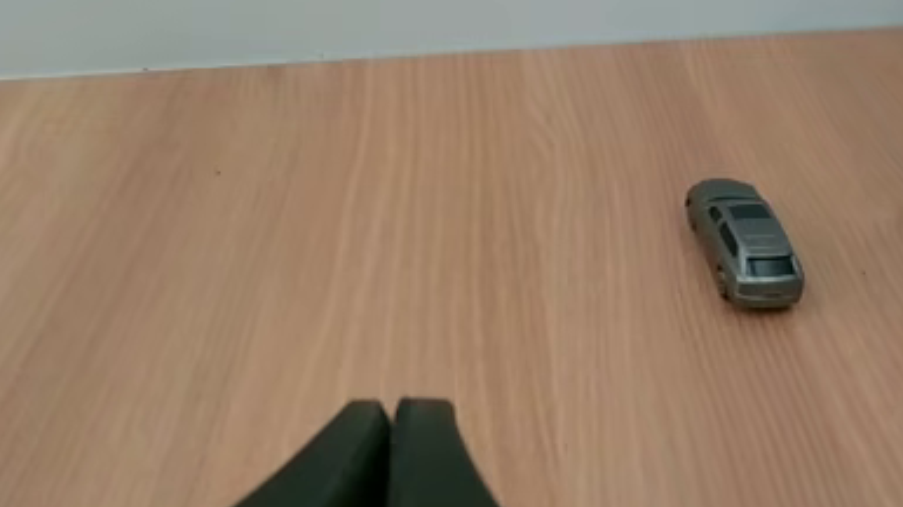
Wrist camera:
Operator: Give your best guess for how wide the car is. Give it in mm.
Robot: About 28 mm.
